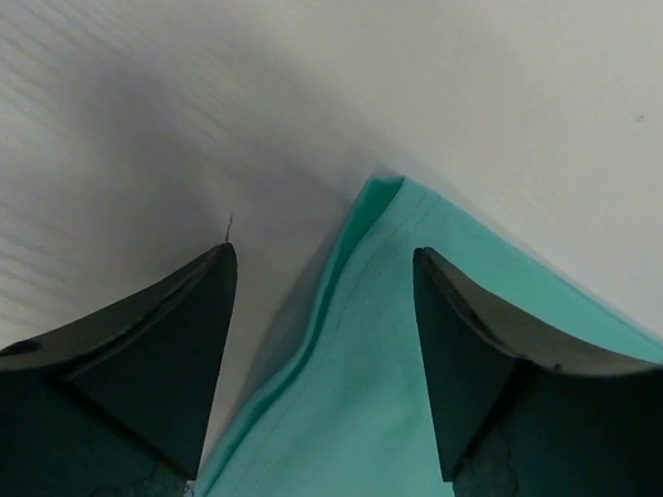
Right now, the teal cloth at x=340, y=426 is 7.4 cm from the gripper tips.
